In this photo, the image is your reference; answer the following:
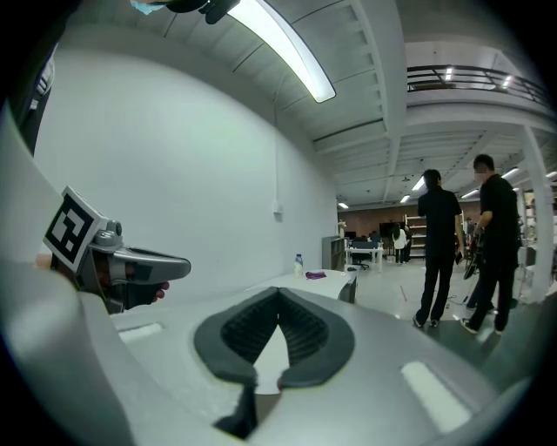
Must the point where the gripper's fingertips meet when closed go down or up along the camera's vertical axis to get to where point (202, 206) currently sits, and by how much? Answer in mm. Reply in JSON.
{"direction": "up", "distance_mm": 138}

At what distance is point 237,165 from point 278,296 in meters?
0.909

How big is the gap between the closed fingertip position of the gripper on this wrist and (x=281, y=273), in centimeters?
109.5

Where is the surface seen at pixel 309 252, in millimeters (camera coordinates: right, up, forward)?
(360, -374, 1557)

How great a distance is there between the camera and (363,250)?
378.1 cm

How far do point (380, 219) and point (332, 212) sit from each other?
3.561 metres

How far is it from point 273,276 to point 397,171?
366.2cm

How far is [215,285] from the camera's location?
665 mm

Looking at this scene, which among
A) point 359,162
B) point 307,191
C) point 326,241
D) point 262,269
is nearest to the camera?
point 262,269

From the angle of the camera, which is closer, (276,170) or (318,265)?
(276,170)

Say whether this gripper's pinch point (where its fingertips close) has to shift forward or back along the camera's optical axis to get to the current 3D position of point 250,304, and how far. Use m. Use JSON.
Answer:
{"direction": "back", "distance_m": 0.025}

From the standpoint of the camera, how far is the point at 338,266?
208.1cm

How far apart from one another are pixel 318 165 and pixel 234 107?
1579 millimetres

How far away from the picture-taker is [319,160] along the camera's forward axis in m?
2.097

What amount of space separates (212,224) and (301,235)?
3.197 ft

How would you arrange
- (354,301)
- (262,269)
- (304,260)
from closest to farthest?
(262,269), (304,260), (354,301)

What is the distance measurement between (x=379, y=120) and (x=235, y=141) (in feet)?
6.382

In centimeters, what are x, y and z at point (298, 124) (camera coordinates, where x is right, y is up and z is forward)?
(26.4, 135.6, 156.5)

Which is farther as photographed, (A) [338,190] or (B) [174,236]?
(A) [338,190]

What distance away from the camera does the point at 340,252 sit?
2.216 metres

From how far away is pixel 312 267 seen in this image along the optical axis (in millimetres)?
1596

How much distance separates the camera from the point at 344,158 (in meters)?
2.444

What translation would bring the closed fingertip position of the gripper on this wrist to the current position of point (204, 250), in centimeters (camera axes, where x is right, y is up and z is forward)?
(-39.8, -10.3, 53.7)

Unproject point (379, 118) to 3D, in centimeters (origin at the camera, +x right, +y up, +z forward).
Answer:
(137.2, 141.2, 125.3)

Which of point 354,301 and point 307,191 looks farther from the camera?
point 354,301

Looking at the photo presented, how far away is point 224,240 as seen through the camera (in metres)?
0.738

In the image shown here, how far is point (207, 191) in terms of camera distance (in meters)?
0.673
